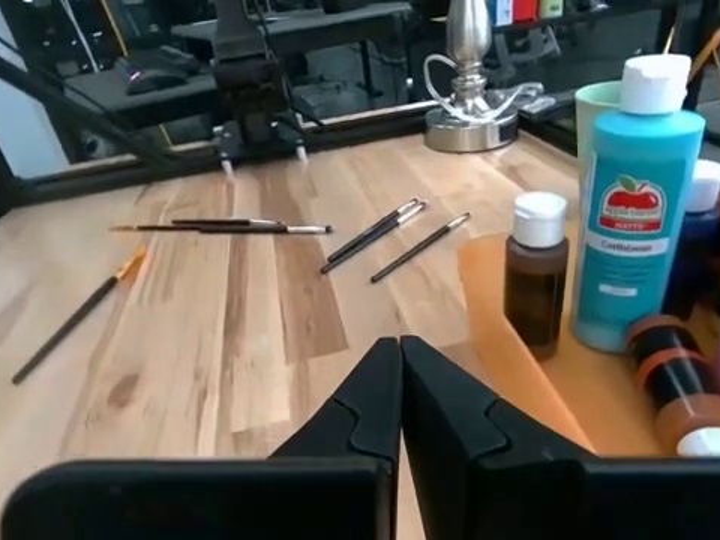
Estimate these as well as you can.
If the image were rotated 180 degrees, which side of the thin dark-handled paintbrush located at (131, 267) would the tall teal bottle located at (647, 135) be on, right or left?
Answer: left
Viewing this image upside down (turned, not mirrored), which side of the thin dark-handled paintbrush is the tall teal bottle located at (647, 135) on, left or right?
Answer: left
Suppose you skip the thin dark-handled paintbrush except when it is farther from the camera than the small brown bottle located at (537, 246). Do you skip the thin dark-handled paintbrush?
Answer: no
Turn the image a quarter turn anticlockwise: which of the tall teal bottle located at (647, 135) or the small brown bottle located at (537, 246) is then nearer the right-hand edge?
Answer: the small brown bottle
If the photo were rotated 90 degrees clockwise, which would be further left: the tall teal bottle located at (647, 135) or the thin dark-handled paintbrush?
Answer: the thin dark-handled paintbrush
